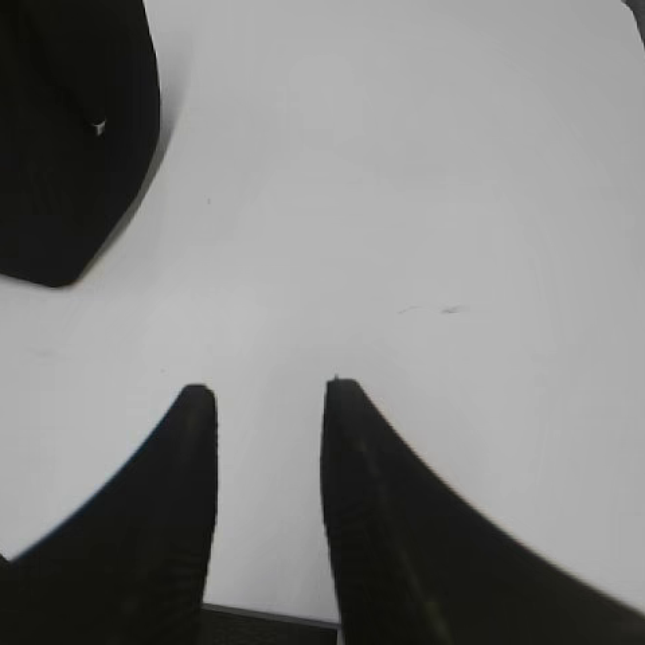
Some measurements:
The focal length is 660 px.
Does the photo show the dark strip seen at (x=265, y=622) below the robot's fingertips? yes
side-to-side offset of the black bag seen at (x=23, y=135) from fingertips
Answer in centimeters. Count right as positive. -12.2
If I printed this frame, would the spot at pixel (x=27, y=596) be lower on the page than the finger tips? yes
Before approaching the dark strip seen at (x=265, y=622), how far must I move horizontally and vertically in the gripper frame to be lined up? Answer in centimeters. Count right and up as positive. -0.2, -19.6
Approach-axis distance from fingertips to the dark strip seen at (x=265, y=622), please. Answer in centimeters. 12.2
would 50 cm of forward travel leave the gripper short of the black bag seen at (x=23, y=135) no
